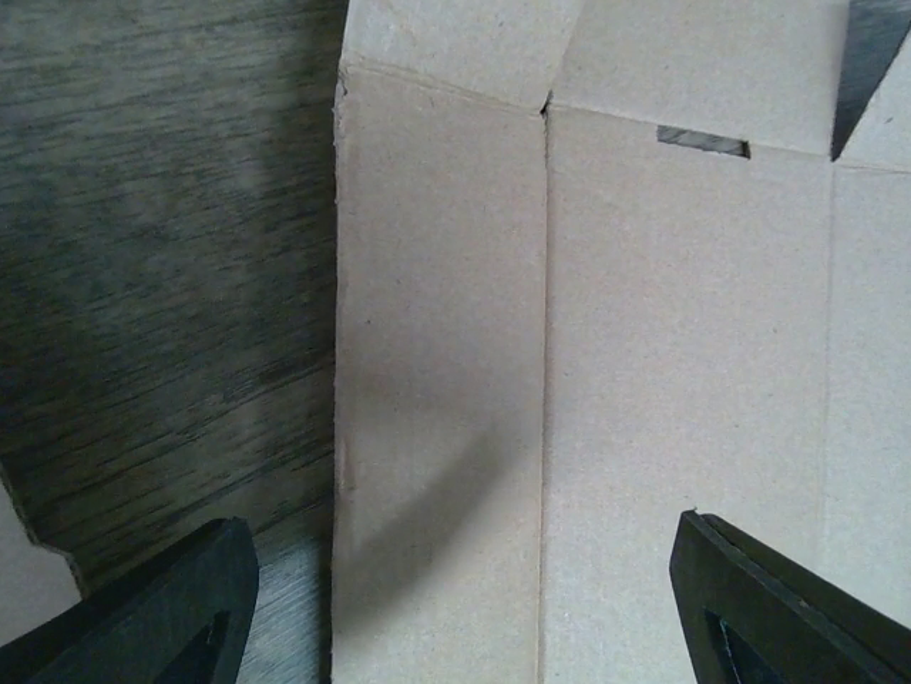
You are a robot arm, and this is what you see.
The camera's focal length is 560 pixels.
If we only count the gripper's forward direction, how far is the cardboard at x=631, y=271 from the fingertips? ~6.2cm
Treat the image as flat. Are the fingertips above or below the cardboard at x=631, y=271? Below
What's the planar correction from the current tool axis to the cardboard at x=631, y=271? Right 4.1cm, up 3.0cm
